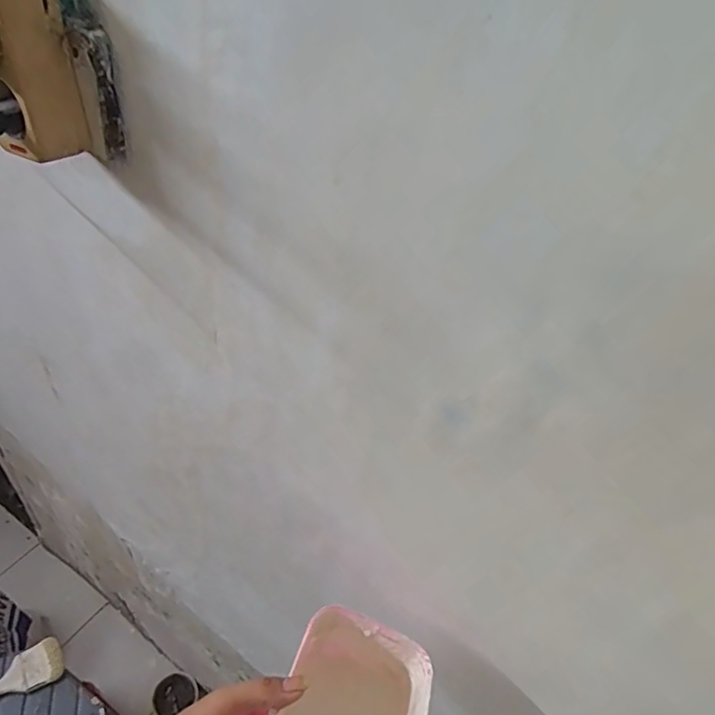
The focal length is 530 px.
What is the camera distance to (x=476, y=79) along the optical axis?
238mm

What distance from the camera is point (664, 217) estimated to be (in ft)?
0.751

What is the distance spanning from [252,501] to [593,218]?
458 mm

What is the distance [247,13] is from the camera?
0.923 ft

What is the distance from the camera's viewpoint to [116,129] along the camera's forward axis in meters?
0.370

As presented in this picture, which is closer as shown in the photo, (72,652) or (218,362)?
(218,362)

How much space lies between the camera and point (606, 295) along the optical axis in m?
0.255

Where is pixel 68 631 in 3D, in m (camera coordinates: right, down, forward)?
(-0.761, 0.721, 1.328)

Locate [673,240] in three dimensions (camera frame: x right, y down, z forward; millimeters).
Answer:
(131, -49, 231)

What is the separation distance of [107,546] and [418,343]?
3.335 feet

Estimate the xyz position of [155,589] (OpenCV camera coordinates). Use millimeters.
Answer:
(-402, 461, 1014)

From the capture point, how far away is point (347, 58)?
0.861ft

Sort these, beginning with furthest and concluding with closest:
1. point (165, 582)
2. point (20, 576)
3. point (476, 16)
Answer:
point (20, 576) > point (165, 582) > point (476, 16)

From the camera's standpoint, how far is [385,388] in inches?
14.76

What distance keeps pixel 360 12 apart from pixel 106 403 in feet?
2.105

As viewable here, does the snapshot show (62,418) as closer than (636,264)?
No

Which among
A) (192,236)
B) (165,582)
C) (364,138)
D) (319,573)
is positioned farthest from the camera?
(165,582)

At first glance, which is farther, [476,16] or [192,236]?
[192,236]

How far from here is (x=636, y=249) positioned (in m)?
0.239

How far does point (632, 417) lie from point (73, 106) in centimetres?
40.3

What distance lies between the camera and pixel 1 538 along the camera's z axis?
4.848 ft

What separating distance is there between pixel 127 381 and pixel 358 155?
0.507 meters

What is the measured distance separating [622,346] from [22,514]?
5.714ft
